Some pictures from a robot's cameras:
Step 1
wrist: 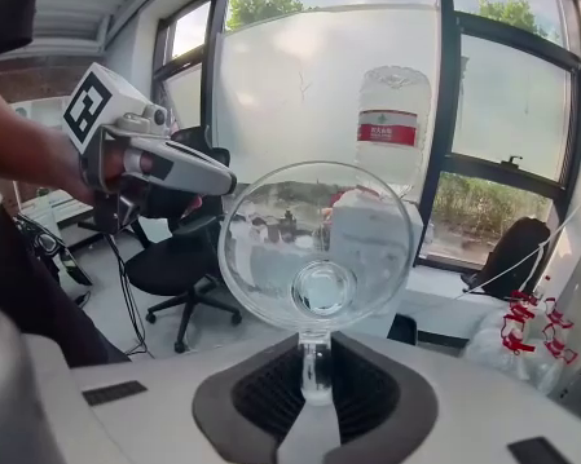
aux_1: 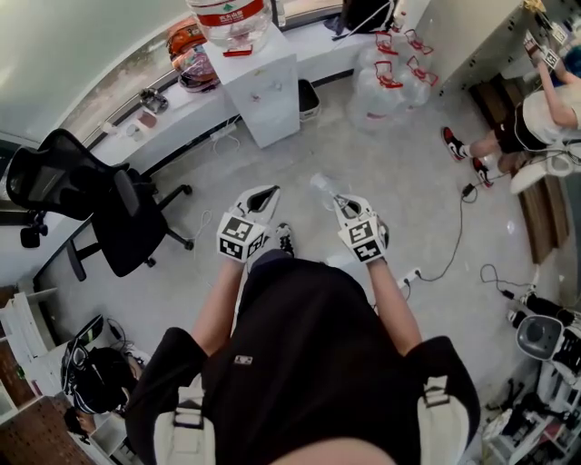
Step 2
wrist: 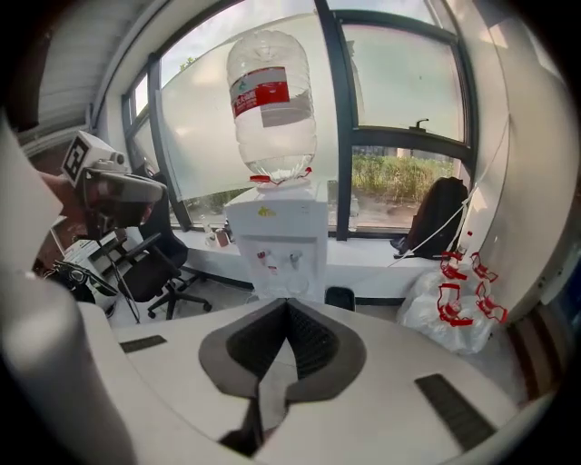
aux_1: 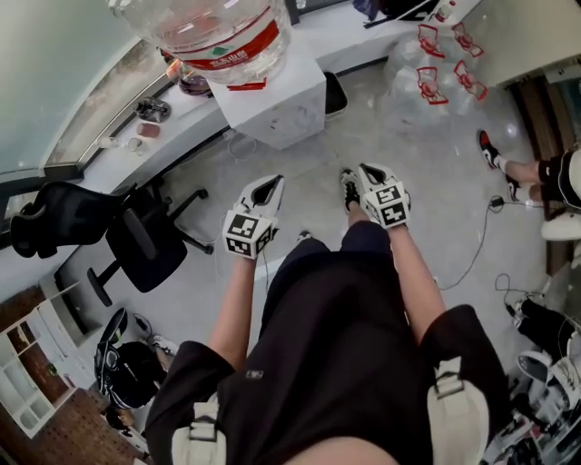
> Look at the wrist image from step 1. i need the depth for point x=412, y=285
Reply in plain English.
Estimated at 92.3 cm.
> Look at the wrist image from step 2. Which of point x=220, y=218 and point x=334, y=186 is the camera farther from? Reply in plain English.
Point x=220, y=218.
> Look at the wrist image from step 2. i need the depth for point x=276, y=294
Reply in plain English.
Point x=276, y=294 sits about 56.7 cm away.
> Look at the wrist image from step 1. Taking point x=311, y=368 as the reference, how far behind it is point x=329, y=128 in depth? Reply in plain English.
The gap is 105.2 cm.
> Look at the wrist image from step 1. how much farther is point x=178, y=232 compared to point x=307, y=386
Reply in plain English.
I'd say 69.6 cm.
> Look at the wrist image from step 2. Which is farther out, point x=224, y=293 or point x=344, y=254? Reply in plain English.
Farther: point x=224, y=293
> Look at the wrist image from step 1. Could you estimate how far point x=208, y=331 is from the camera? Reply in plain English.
The depth is 113.6 cm.
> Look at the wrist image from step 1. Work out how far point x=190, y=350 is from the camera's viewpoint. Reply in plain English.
Looks like 99.2 cm.
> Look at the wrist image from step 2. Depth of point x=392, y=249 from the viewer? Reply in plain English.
Maybe 77.3 cm.
